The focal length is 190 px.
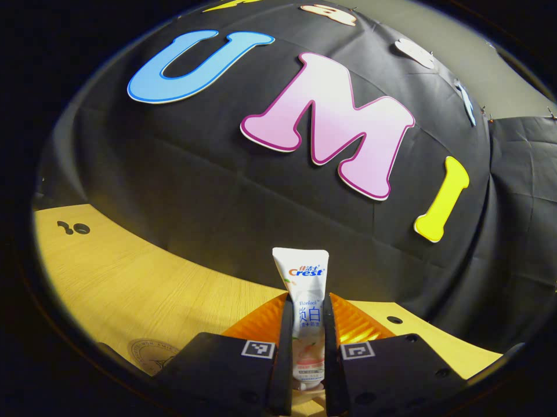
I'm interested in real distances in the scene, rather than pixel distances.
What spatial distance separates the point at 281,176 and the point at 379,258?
0.347 m

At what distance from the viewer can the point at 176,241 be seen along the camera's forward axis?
0.384 m

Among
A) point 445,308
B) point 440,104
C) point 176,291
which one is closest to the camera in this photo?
point 176,291

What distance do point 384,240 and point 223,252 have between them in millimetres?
395

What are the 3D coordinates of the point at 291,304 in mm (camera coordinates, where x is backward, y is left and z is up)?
(-116, -7, -77)

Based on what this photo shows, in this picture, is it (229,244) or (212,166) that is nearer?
(212,166)

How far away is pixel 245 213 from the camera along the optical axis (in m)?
0.368

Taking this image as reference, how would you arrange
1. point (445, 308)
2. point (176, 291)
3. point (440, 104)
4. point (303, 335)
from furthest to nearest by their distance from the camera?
point (445, 308), point (440, 104), point (176, 291), point (303, 335)

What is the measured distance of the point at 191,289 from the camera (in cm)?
30.9

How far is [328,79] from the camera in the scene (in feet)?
1.016

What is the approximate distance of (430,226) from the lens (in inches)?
16.32

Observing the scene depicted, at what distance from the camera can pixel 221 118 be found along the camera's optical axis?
308mm

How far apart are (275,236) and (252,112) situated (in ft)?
0.947

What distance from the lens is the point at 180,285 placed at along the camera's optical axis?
0.302 metres

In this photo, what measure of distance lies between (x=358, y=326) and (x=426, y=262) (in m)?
0.593

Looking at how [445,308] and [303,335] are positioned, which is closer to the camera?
[303,335]

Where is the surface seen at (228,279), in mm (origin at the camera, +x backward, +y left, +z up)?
(-410, 128, -191)

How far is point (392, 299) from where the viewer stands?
48.9 cm

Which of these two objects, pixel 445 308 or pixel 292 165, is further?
pixel 445 308

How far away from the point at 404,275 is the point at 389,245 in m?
0.177

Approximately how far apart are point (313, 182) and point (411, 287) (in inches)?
21.96

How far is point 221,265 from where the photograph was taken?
41.0cm

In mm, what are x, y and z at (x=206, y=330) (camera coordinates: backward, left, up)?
(-213, 122, -207)
